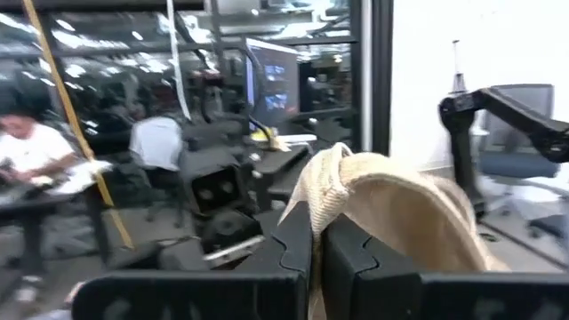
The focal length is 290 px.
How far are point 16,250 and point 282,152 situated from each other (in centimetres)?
287.5

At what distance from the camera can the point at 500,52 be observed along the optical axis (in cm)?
303.2

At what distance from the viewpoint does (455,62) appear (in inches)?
136.35

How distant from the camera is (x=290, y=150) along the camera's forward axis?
4.735 feet

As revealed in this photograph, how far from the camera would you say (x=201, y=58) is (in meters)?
3.375

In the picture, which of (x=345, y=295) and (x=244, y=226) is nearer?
(x=345, y=295)

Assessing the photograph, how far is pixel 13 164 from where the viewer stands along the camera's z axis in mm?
2111

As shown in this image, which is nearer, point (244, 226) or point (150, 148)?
point (244, 226)

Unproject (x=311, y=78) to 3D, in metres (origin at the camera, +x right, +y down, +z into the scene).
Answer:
(0.314, -1.087, 3.699)

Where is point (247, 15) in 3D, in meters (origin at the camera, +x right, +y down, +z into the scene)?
(-0.464, -1.734, 3.361)

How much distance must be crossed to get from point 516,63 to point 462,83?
0.574 meters

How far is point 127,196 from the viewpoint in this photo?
339.0 centimetres

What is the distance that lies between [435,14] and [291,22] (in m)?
1.649

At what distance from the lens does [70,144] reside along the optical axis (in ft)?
8.054

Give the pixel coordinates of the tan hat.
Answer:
[313, 190]

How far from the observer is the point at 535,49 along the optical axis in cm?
277.3

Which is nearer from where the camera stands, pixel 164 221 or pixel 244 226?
pixel 244 226

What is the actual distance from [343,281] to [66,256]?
125.85 inches
